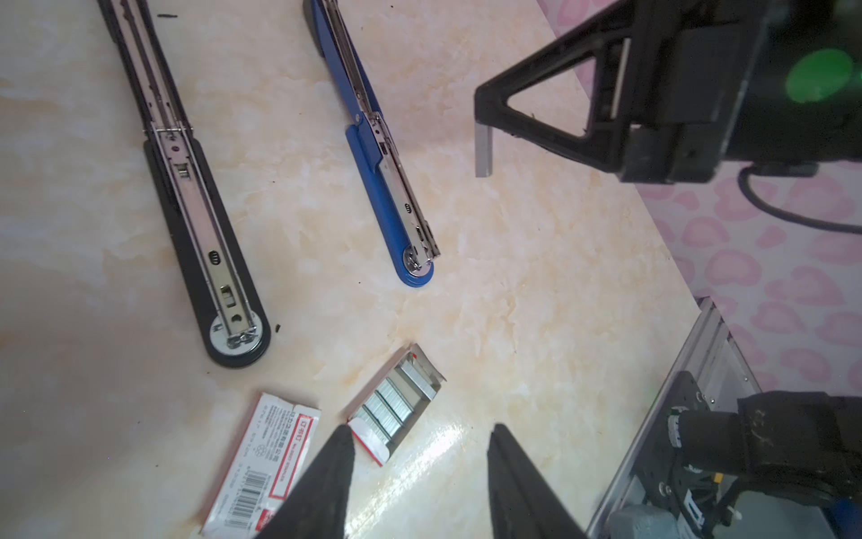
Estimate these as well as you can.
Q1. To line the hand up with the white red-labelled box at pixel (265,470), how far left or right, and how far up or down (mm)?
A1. 89 mm left and 90 mm down

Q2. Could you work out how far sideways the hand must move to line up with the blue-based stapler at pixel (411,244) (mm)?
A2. 5 mm left

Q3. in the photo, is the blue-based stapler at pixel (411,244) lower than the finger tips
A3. no

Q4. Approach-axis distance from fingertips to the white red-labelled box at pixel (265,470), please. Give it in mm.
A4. 48 mm

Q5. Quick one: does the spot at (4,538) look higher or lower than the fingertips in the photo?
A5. lower

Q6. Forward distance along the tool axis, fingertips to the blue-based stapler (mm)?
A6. 180 mm

